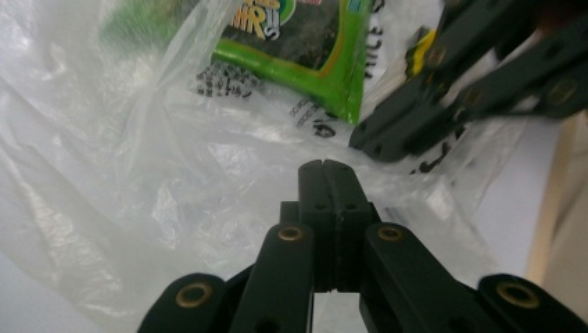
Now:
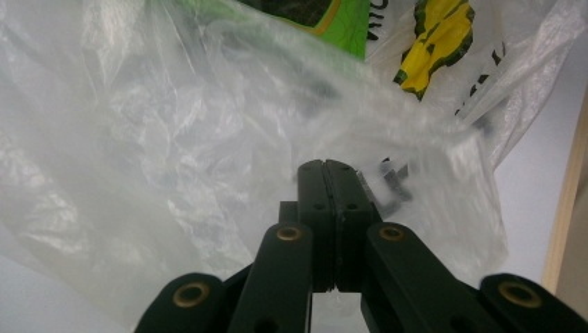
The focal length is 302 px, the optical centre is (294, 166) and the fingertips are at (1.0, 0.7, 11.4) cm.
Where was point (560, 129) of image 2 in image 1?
[537, 158]
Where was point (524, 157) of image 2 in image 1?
[504, 184]
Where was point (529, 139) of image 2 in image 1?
[508, 169]
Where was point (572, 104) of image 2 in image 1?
[548, 136]
